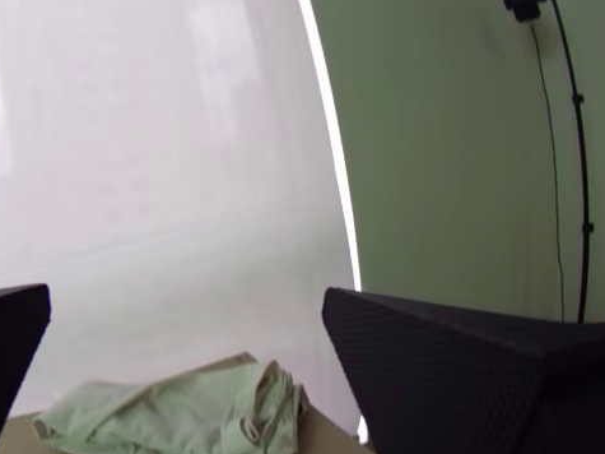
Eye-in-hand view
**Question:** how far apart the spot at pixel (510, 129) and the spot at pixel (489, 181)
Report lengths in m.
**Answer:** About 0.188 m apart.

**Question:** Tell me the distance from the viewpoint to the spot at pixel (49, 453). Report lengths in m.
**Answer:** Its depth is about 0.423 m.

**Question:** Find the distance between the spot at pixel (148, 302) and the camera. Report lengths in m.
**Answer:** That's 0.626 m.

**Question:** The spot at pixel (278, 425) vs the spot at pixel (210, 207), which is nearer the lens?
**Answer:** The closer one is the spot at pixel (278, 425).

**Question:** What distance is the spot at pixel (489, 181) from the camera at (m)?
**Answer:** 1.065 m from the camera.

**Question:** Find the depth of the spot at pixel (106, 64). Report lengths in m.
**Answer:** Roughly 0.556 m.

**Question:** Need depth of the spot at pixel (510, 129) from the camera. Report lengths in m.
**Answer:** It's 1.118 m away.

